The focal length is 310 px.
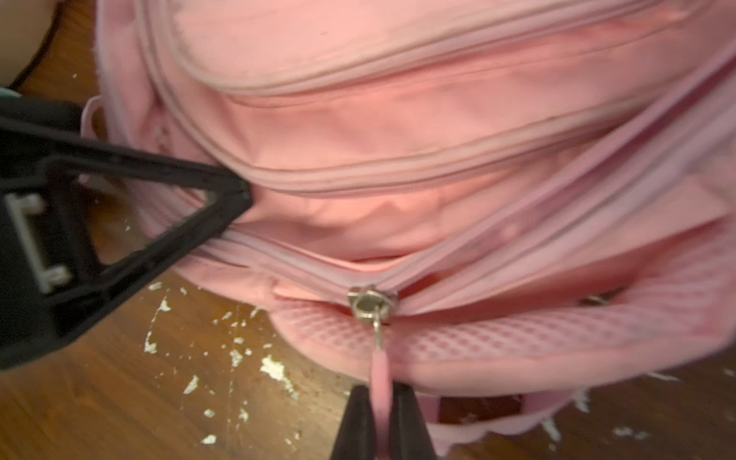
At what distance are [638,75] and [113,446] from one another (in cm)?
30.9

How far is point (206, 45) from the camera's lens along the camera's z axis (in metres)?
0.13

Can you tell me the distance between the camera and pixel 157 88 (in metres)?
0.15

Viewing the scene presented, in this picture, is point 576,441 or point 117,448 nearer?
point 576,441

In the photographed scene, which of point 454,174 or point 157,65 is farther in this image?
point 157,65

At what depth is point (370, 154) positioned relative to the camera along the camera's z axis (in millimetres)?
113

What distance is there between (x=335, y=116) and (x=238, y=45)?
50mm

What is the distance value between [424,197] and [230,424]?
6.65 inches

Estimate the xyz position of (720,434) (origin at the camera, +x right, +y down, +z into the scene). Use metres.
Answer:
(0.151, 0.082, 0.141)

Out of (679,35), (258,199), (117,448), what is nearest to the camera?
(679,35)

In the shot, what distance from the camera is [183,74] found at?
0.456 ft

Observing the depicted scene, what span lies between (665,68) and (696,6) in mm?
20

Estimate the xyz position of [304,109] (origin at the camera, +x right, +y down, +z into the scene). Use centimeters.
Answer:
(-2.6, -4.5, 12.4)

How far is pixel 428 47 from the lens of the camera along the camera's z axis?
10.2 cm

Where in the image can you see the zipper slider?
(369,304)

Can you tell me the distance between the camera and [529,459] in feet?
0.50

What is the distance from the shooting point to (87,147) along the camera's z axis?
0.363 ft

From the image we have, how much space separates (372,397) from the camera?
0.285ft
